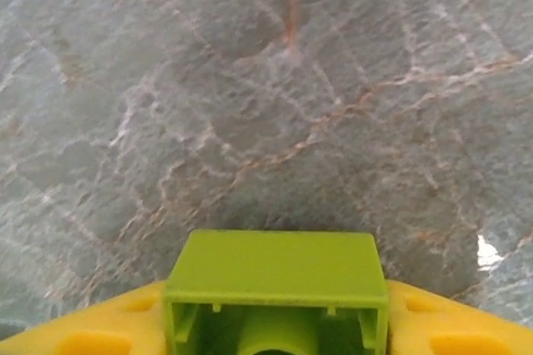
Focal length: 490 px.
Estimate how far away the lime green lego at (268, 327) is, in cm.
7.1
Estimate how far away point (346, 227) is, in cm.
9.0
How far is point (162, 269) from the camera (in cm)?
9.6
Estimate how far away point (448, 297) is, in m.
0.09
